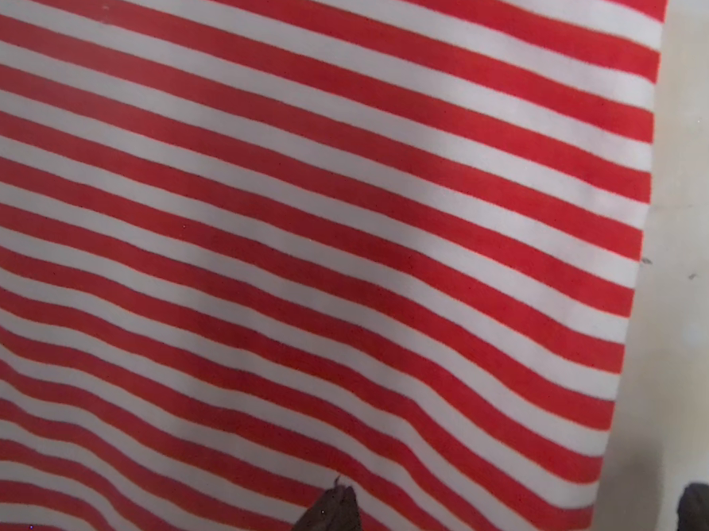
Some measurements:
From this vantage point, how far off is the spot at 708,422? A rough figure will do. That's 9 centimeters.
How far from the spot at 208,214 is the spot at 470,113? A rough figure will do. About 6 centimeters.
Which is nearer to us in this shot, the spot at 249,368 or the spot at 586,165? That would be the spot at 586,165.
